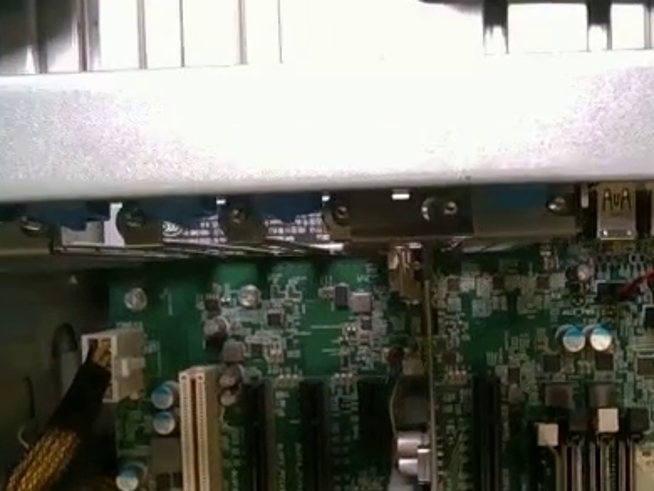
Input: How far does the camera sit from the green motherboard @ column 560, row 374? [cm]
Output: around 22.8cm
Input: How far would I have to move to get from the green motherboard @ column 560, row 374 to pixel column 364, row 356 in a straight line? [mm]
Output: around 71mm
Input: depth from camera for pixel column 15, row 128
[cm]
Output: around 9.1cm
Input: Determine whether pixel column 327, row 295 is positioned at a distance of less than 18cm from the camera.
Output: no
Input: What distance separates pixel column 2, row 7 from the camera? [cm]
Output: around 27.7cm
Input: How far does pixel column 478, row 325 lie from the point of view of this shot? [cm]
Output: around 23.2cm
